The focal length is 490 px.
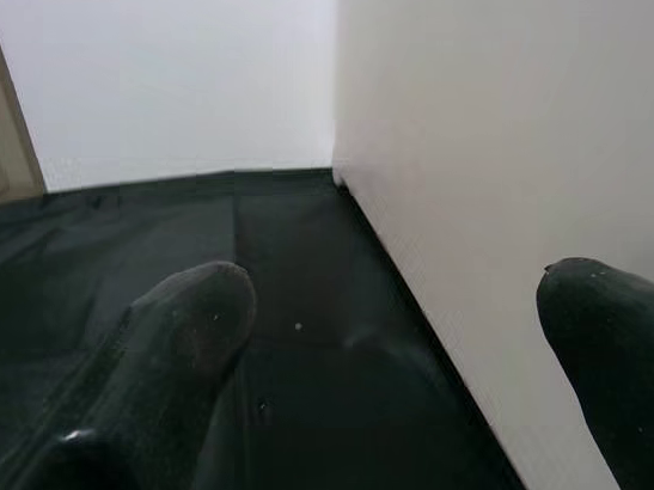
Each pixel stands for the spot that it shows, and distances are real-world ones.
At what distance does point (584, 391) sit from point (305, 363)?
20.7 centimetres

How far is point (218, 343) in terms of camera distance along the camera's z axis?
83 millimetres

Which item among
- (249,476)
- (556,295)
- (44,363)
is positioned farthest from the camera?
(44,363)

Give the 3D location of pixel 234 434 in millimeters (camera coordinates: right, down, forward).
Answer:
(-43, 90, 232)

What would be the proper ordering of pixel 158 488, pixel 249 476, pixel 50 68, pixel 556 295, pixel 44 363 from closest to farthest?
1. pixel 158 488
2. pixel 556 295
3. pixel 249 476
4. pixel 44 363
5. pixel 50 68

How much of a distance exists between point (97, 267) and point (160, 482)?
0.354 metres

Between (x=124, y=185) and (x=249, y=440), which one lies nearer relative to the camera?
(x=249, y=440)

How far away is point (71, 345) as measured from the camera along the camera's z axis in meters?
0.298

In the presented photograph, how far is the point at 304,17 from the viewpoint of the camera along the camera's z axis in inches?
19.22

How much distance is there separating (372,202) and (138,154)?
0.257 meters

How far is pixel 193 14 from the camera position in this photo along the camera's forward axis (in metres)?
0.473

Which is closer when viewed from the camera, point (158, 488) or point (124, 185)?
point (158, 488)

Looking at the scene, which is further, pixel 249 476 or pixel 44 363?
pixel 44 363

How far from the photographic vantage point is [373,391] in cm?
25.7

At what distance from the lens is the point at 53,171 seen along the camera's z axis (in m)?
0.508

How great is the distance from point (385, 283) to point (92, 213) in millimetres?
296

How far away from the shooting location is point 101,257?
0.396 meters

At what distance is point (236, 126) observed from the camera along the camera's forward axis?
0.520 meters

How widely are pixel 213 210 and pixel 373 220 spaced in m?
0.154

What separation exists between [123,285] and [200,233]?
8.8cm

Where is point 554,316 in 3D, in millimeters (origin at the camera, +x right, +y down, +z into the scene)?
(44, 14, 92)

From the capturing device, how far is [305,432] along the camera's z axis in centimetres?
23.2

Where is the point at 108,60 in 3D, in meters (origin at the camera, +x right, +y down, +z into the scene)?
(-0.208, -0.176, 0.477)
